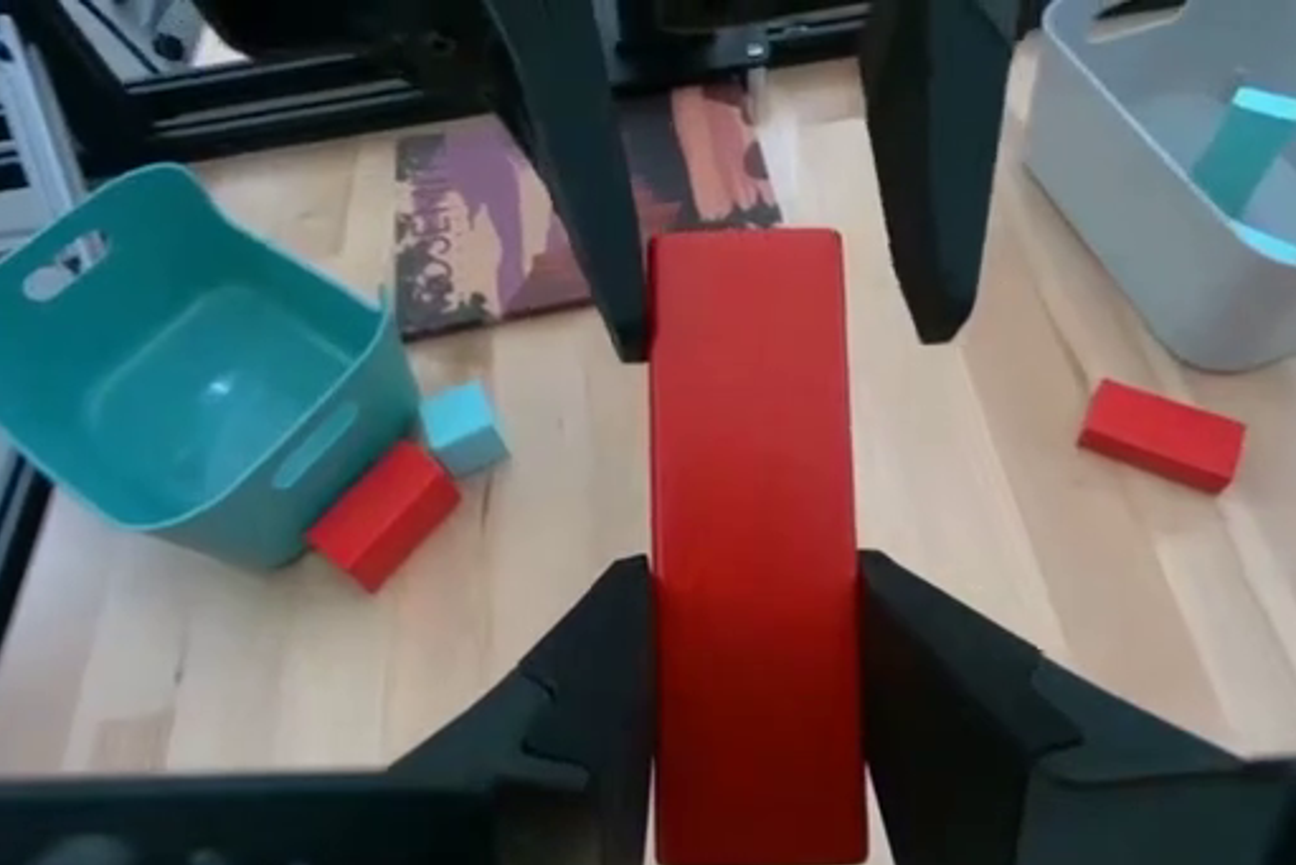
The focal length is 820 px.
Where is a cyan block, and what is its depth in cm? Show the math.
Location: (1254, 133)
Edge pixels: (1215, 130), (1273, 161)
Span in pixels = √((1273 − 1215)² + (161 − 130)²) = 66 px
Real span ≈ 3.0 cm
Depth = focal length × real span ÷ span in pixels = 820 × 3.0 ÷ 66 = 37.3 cm
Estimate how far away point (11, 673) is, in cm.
36.9
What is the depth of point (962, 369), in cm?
39.8
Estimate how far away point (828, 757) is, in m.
0.09
